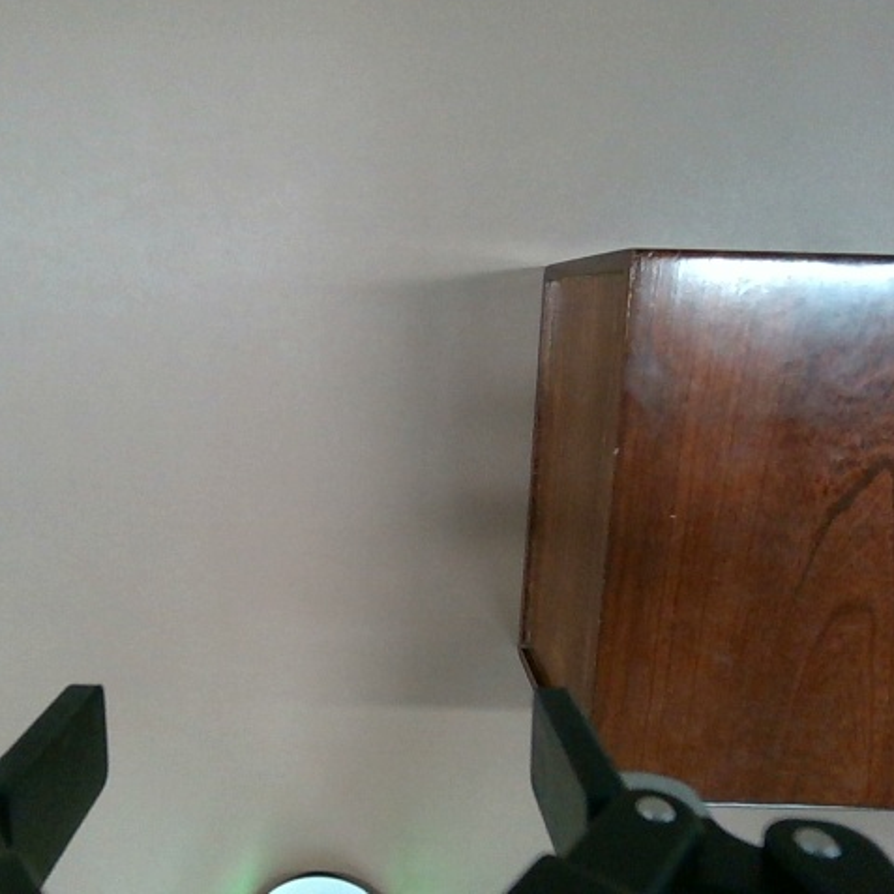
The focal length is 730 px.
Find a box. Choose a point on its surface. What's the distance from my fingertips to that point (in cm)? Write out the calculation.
Where the fingertips would meet: at (318, 726), depth ≈ 16.4 cm
Box: at (771, 538), depth ≈ 42.7 cm
Ahead = object depth - fingertip depth = 42.7 - 16.4 = 26.3 cm
Right of the fingertips ≈ 25.1 cm
Down from the fingertips ≈ -1.1 cm
Distance = √(ahead² + right² + down²) = √(26.3² + 25.1² + (-1.1)²) = 36.4 cm
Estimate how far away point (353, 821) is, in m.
0.71
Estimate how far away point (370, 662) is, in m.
0.68
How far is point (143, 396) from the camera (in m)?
0.63
